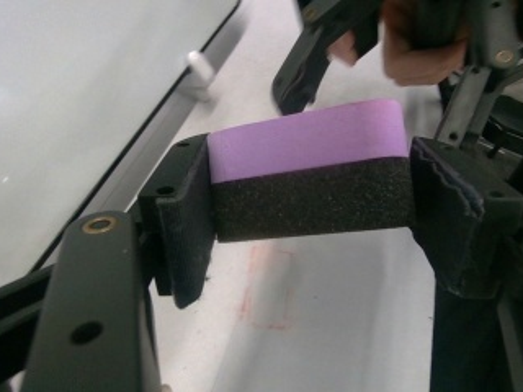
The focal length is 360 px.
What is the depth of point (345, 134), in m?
0.099
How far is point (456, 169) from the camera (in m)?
0.091
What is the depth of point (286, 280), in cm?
20.1
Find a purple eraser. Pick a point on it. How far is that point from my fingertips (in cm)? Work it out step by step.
Where the fingertips would meet: at (305, 180), depth ≈ 10.8 cm
Purple eraser: at (353, 133), depth ≈ 9.9 cm
Ahead = object depth - fingertip depth = 9.9 - 10.8 = -0.9 cm
Right of the fingertips ≈ 1.3 cm
Down from the fingertips ≈ -1.3 cm
Straight-line distance = √(ahead² + right² + down²) = √((-0.9)² + 1.3² + (-1.3)²) = 2.0 cm
